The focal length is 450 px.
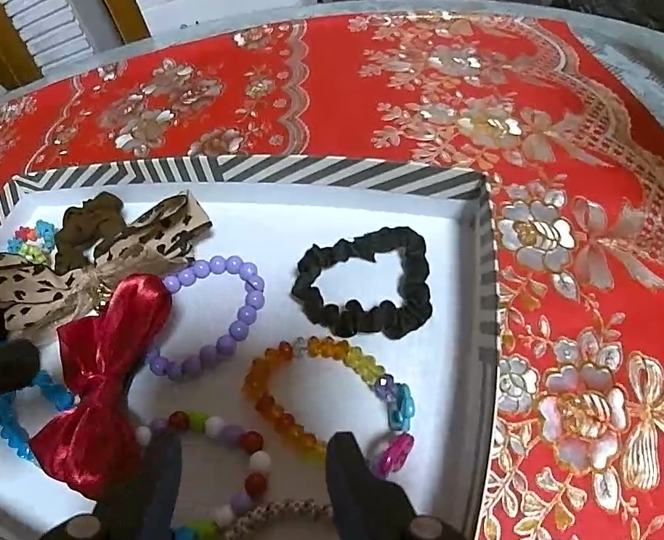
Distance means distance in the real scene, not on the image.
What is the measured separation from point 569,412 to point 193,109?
13.92 inches

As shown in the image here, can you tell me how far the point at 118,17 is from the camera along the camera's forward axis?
880mm

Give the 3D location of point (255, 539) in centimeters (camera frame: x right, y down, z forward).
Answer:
(-2.7, 10.5, 15.0)

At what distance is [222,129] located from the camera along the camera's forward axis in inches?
13.04

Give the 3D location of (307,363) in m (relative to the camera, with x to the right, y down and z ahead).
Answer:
(-0.011, 0.042, 0.198)

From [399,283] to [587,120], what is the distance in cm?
23.2

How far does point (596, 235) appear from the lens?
23.3 centimetres

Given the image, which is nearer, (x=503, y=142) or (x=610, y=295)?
(x=610, y=295)

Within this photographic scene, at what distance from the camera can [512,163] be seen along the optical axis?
27.4 centimetres

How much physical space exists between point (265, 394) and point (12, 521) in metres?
0.149

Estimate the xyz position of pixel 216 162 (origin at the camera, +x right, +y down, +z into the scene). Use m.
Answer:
(-0.065, -0.063, 0.246)

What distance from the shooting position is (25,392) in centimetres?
20.0

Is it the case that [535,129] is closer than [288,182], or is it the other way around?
[288,182]

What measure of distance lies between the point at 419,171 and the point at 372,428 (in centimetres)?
12.7

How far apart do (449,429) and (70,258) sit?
0.759 ft

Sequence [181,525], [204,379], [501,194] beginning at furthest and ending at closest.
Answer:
[501,194] > [204,379] > [181,525]

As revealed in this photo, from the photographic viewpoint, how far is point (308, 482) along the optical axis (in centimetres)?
16.5

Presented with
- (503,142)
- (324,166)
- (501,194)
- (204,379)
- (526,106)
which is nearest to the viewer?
(204,379)

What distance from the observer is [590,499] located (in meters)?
0.149

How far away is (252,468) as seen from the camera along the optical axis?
0.168 m

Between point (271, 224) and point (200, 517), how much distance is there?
161 millimetres

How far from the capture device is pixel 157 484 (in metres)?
0.085
